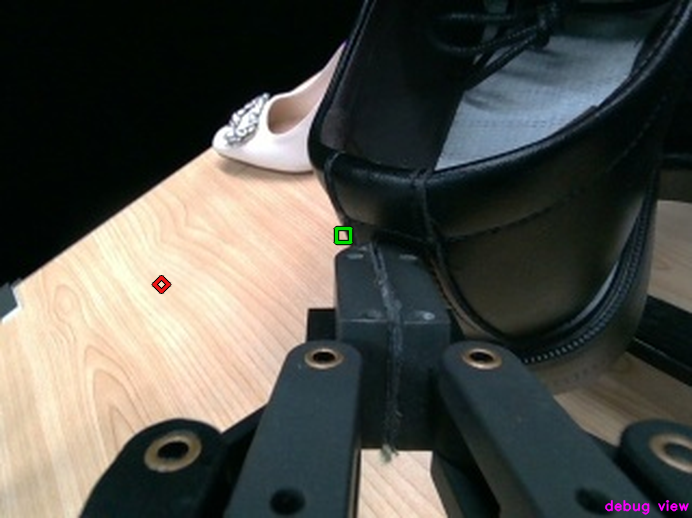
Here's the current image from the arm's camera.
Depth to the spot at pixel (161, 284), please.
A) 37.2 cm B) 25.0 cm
A
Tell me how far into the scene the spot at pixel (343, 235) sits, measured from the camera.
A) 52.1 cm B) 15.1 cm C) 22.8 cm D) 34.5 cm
D
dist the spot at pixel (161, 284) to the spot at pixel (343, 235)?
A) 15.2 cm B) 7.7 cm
A
